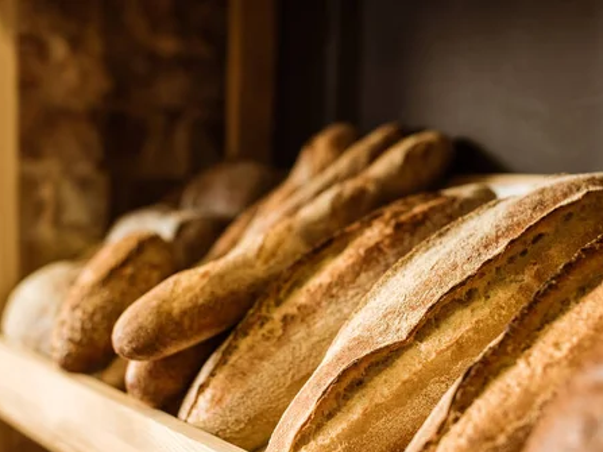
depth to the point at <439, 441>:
115.8 cm
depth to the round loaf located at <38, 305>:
180.3 cm
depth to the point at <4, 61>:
196.0 cm
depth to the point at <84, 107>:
209.9 cm
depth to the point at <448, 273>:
131.9 cm
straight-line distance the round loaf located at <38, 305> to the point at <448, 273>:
70.4 cm
